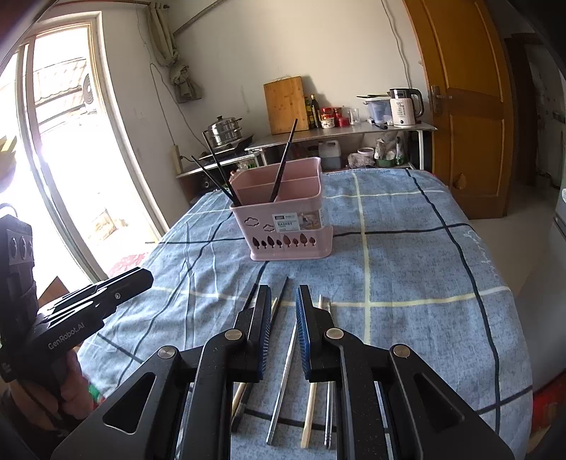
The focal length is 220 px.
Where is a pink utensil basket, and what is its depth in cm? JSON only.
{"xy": [286, 229], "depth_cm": 34.0}
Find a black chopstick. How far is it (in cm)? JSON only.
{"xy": [274, 197], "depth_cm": 30.9}
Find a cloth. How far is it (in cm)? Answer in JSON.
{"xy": [407, 274], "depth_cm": 26.6}
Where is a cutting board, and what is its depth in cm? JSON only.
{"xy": [283, 95], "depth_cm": 139.6}
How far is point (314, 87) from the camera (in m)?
1.345
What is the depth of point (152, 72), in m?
1.103
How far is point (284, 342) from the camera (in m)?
0.243
